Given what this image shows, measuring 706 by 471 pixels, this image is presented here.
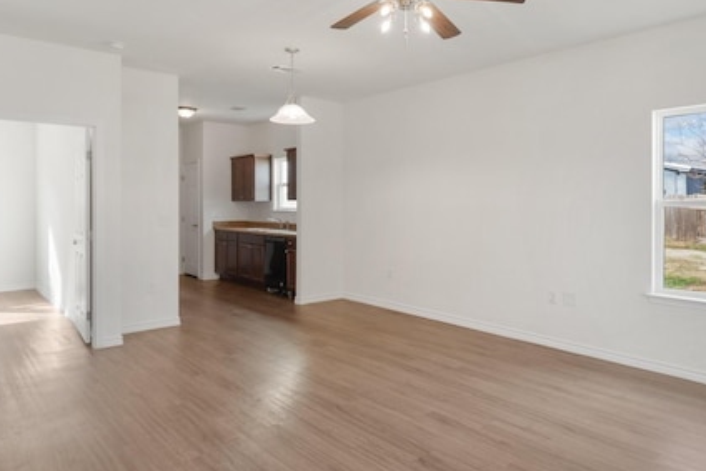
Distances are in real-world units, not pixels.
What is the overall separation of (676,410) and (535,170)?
96.7 inches

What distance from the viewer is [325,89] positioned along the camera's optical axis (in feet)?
21.1

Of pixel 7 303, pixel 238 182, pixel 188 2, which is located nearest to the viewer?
pixel 188 2

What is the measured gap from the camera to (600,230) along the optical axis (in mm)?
4324

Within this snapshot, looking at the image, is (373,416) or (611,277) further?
(611,277)

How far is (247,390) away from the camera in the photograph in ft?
12.6

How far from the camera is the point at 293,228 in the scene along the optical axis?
8479mm

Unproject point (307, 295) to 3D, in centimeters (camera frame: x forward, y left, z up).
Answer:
(712, 60, -83)

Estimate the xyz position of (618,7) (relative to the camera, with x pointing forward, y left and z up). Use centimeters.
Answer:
(348, -197, 169)

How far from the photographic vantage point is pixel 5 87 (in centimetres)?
455

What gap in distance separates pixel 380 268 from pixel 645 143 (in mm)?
3710

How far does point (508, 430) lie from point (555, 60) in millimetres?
3409

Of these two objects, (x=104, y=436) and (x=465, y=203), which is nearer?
(x=104, y=436)

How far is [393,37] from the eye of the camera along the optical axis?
434cm

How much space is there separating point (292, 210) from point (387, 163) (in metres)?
2.72

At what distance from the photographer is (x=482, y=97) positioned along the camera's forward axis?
210 inches

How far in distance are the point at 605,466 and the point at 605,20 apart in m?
3.23

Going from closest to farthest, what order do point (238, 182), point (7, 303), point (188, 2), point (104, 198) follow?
1. point (188, 2)
2. point (104, 198)
3. point (7, 303)
4. point (238, 182)

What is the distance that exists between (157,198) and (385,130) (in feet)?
9.53

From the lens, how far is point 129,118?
5539 mm

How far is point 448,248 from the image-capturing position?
582 centimetres

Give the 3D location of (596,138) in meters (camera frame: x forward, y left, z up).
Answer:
(4.32, -2.22, 0.88)

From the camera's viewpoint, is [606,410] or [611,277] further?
[611,277]
